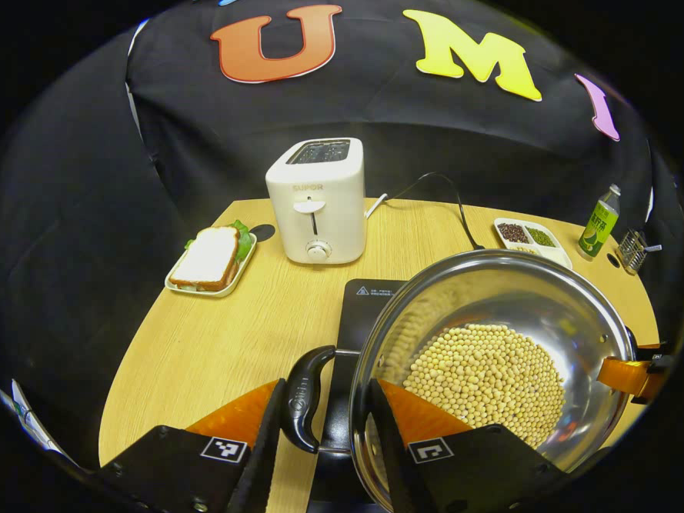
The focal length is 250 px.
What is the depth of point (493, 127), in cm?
36.9
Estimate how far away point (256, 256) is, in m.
0.383
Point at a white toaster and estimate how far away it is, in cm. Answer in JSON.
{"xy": [315, 178], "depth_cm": 24.7}
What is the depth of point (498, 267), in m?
0.171
